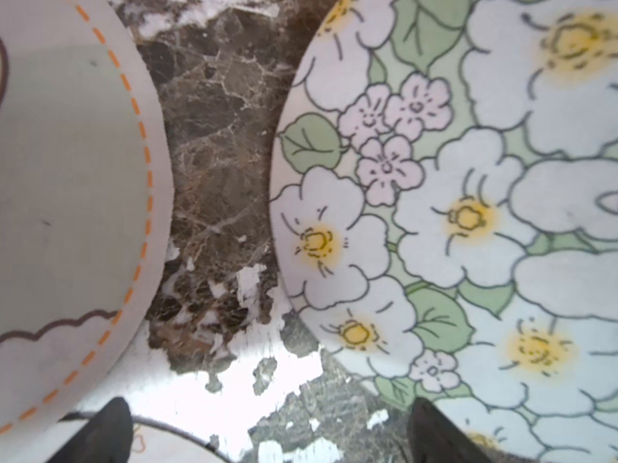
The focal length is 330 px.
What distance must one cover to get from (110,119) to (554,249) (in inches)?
5.58

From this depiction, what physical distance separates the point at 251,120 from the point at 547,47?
0.293 feet

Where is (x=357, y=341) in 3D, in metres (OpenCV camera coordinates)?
(0.018, 0.040, 0.131)

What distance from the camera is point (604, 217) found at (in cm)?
9.6

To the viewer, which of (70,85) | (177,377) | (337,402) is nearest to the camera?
(70,85)

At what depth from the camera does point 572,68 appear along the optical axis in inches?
3.66

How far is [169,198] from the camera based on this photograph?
0.113 metres

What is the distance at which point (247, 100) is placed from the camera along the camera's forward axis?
123mm

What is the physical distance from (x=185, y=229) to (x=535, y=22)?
0.119 m

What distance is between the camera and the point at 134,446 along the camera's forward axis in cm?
11.4

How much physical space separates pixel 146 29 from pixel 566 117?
0.427ft

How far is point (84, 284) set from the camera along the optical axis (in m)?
0.105

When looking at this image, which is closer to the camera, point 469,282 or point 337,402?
point 469,282

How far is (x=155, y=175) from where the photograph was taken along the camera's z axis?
111mm

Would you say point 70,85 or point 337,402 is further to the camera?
point 337,402

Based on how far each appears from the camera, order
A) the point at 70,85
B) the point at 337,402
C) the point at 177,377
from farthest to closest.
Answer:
1. the point at 337,402
2. the point at 177,377
3. the point at 70,85

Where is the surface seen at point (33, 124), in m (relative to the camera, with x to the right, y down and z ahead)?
(-0.089, -0.032, 0.096)

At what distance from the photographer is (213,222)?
121mm

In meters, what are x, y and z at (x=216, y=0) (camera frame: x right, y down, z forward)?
(-0.034, -0.079, 0.116)

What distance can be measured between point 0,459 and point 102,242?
7.5 cm

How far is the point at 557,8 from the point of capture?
92mm

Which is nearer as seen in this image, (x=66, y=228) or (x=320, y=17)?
(x=66, y=228)

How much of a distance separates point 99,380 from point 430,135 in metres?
0.136
